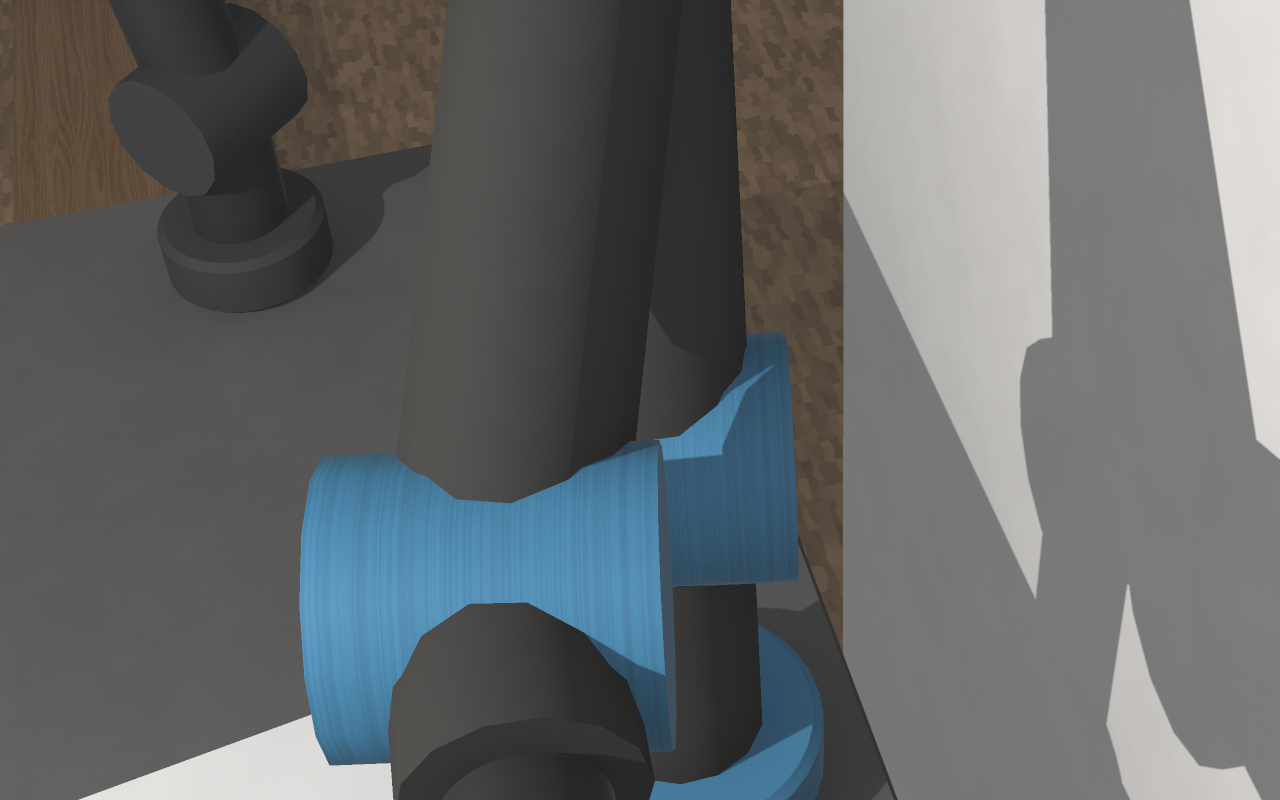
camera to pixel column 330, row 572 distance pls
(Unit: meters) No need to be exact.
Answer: approximately 0.56 m
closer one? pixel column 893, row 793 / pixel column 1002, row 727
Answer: pixel column 893, row 793
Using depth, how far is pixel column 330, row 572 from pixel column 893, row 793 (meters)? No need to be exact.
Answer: approximately 0.37 m
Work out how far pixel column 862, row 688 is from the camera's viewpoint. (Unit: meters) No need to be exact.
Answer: approximately 1.57 m
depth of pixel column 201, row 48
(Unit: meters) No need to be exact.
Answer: approximately 1.01 m
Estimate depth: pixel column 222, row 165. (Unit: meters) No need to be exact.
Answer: approximately 1.02 m
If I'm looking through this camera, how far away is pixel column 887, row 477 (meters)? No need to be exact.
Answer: approximately 1.34 m
